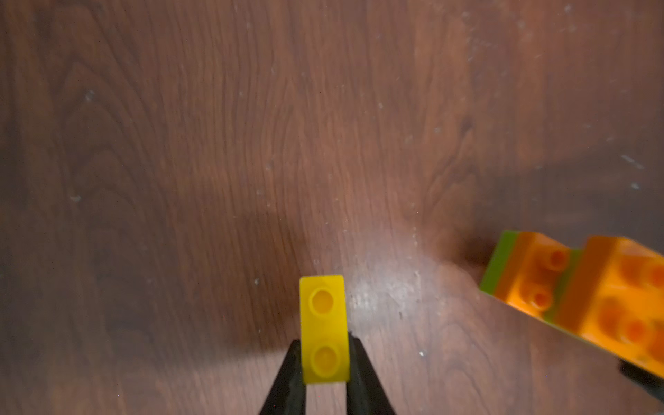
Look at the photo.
(1) Depth reading at the loose yellow brick located at (323, 315) in millimetres? No need to be exact.
Solution: 76 millimeters
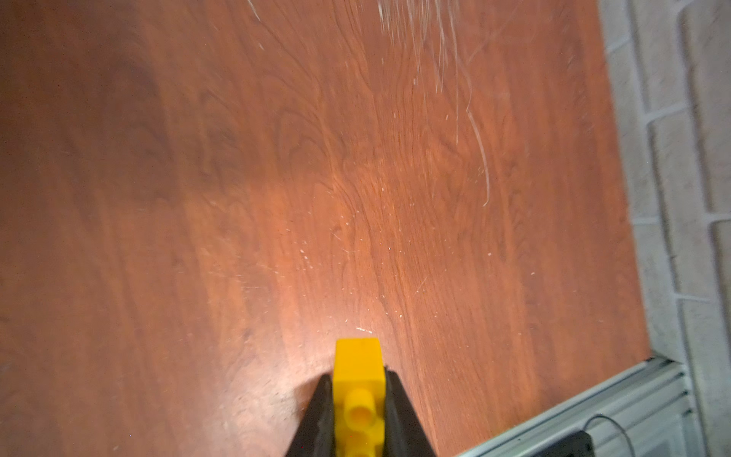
(2) Depth reading at the glossy yellow brick located at (357, 387) in millimetres? No need to be exact.
Solution: 72 millimeters
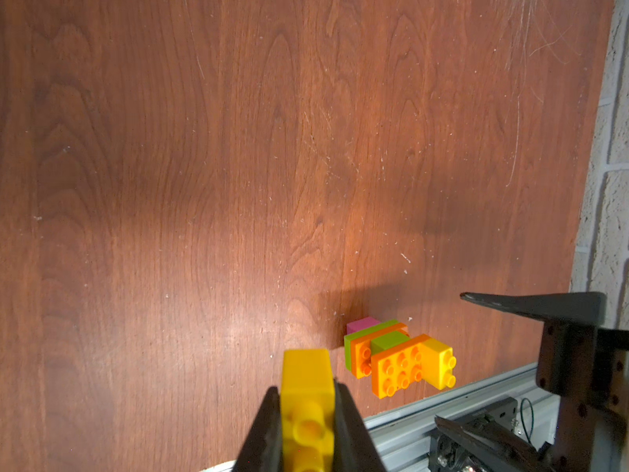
(3) Depth reading at the yellow brick located at (306, 380) in millimetres? No need to be exact.
Solution: 73 millimeters
